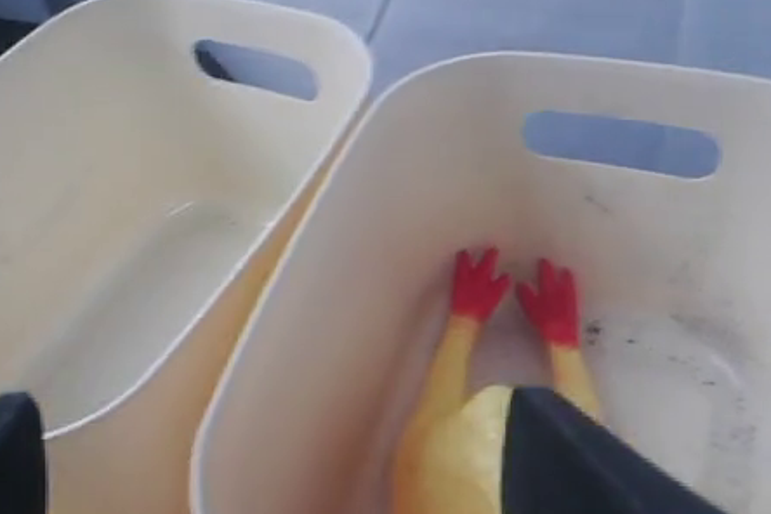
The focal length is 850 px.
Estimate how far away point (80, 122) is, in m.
0.44
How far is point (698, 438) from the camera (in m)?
0.36
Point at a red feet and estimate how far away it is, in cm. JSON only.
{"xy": [547, 303], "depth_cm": 39.5}
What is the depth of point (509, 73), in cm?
35.7
